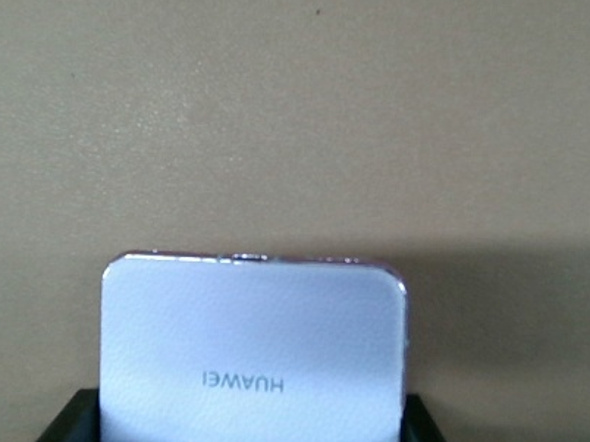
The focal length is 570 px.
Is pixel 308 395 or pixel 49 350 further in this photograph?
pixel 49 350

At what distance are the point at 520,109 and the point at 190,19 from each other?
0.092m

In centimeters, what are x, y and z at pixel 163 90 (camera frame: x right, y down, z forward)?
(-3.6, -3.6, 15.6)

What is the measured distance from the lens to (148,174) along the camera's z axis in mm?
156

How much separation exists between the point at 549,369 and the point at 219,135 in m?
0.107

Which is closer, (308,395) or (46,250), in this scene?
(308,395)

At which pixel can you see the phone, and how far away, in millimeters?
(254, 404), 139 millimeters

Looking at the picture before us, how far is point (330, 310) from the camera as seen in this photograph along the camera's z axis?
0.449ft

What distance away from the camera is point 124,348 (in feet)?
0.466

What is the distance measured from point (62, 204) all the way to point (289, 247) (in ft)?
0.214

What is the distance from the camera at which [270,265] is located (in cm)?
13.8

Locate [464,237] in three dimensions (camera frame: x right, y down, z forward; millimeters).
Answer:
(45, 4, 150)

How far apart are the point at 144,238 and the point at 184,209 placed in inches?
0.54

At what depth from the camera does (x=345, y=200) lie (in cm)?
15.2

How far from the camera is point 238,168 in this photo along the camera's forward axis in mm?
154

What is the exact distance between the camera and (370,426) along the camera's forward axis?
0.137 meters

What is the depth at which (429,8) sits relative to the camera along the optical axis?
150 millimetres
